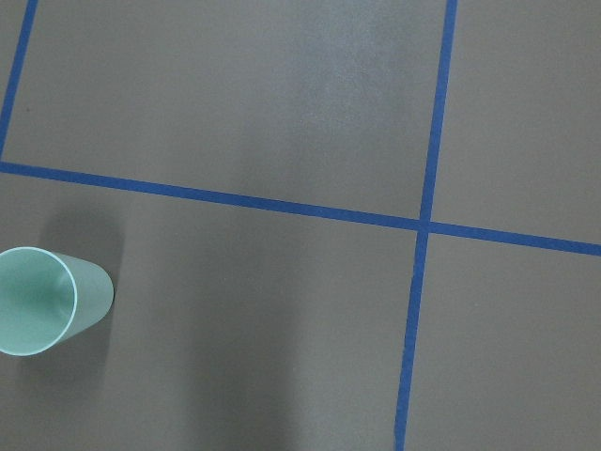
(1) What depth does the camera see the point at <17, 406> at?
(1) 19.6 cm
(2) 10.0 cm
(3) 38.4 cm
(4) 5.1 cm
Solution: (3)
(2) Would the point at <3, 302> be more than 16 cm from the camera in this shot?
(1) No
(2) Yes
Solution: (2)
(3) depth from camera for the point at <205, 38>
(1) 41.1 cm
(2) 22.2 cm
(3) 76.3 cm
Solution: (1)
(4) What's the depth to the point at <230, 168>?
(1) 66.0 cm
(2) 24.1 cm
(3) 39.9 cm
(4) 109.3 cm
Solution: (3)
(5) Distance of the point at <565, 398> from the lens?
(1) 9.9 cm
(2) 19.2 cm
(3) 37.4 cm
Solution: (3)
